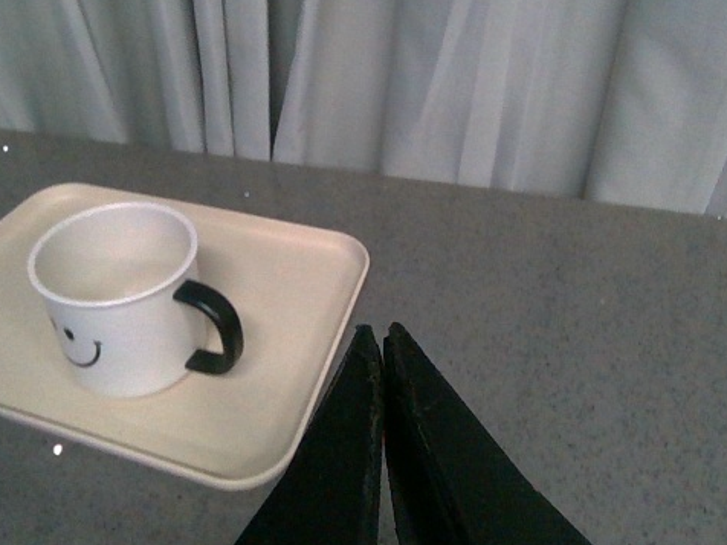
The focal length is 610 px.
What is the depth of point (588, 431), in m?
0.348
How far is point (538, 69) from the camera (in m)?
0.500
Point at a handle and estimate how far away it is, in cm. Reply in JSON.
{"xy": [194, 293], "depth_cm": 33.2}
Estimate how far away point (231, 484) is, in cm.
31.6
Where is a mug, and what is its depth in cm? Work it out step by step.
Position in the image: (112, 270)
Endpoints: (93, 207), (172, 383)
Size in the image = √((172 − 93)² + (383 − 207)²) = 193 px
Actual size ≈ 11.8 cm
Depth = focal length × actual size / size in the image = 610 × 11.8 / 193 = 37.3 cm
